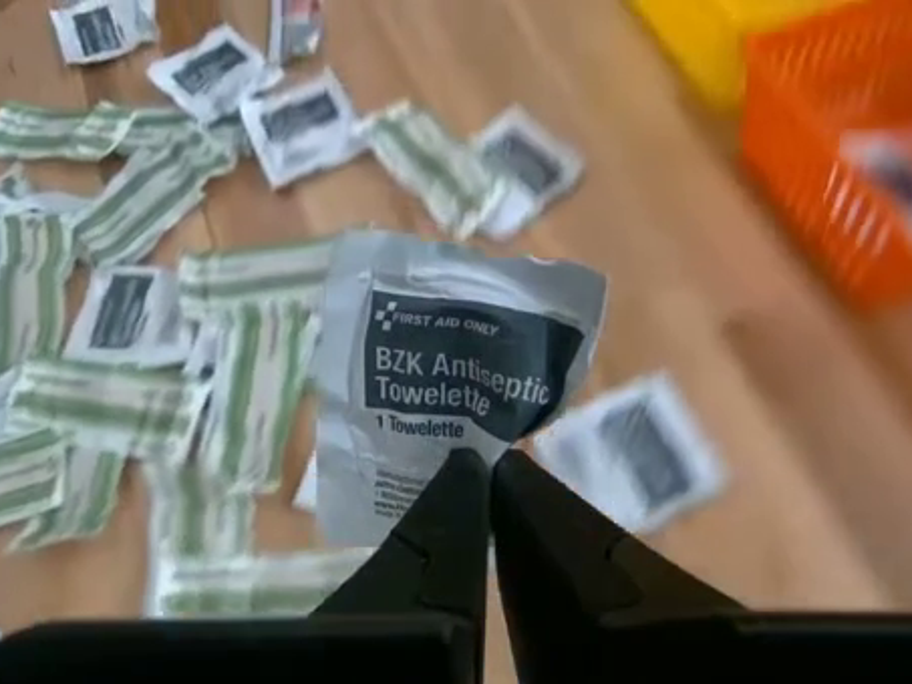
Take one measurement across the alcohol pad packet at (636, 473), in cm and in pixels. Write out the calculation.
Actual span ~ 5.0 cm
Opposite edges: (595, 399), (664, 522)
Apparent span = sqrt((664 - 595)**2 + (522 - 399)**2) = 141 px
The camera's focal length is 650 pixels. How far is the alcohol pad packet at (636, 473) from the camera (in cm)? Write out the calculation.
Depth = focal length * actual span / apparent span = 650 * 5.0 / 141 = 23.0 cm
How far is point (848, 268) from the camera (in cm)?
24.5
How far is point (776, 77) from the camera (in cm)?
23.6
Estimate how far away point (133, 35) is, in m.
0.353
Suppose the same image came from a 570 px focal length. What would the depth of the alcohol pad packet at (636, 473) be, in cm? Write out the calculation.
Depth = focal length * actual span / apparent span = 570 * 5.0 / 141 = 20.2 cm
